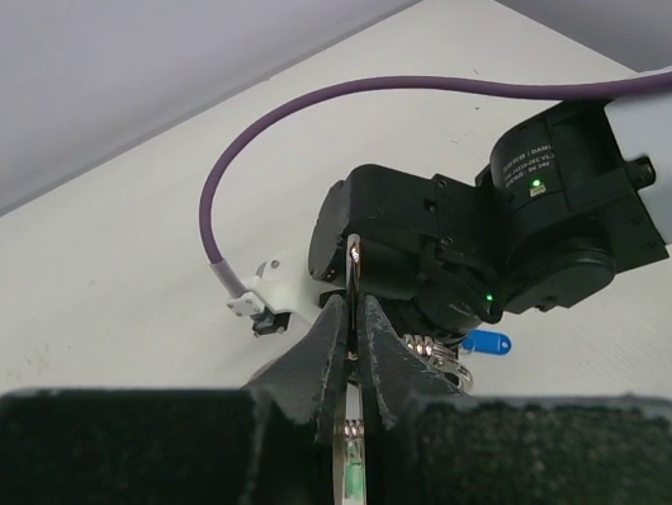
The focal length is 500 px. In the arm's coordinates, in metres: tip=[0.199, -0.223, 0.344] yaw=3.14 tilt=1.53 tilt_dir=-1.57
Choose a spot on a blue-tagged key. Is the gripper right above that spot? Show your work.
Blue-tagged key: at (492, 343)
Where the gripper would land: (376, 503)
Gap right in the picture ≈ 0.113 m
Gap up in the picture ≈ 0.138 m
Picture right, in the arm's axes = (cos(yaw), sin(yaw)) = (cos(3.14), sin(3.14)) = (-1.000, 0.002)
Picture up, in the arm's axes = (-sin(yaw), cos(yaw)) = (-0.002, -1.000)
Move = gap right × picture right + gap up × picture up = 0.113 × (-1.000, 0.002) + 0.138 × (-0.002, -1.000) = (-0.113, -0.138) m
New position = tip + move = (0.199, -0.223) + (-0.113, -0.138) = (0.086, -0.361) m
Length of the move = √((-0.113)² + (-0.138)²) = 0.178 m
Lined up (within 0.02 m)? 0.178 ≥ 0.02, so no
